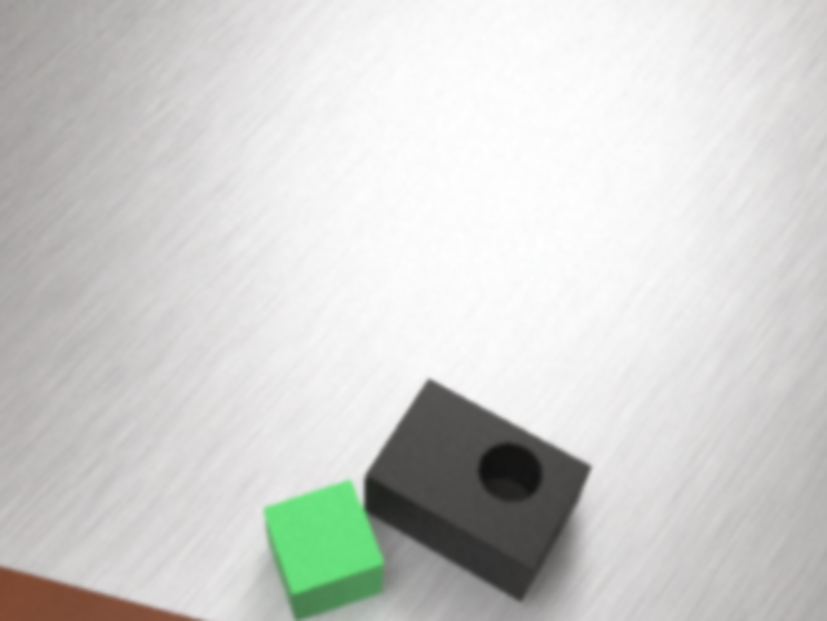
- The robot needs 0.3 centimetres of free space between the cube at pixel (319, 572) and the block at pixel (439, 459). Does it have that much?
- Yep.
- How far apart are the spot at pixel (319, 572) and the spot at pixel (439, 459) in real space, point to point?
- About 5.9 centimetres.
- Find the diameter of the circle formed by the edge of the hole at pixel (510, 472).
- About 2.3 centimetres.
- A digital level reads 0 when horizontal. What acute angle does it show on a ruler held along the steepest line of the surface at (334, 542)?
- About 0°.
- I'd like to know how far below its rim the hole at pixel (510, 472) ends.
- About 3.3 centimetres.
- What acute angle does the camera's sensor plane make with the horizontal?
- About 29°.
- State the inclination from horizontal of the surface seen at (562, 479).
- About 1°.
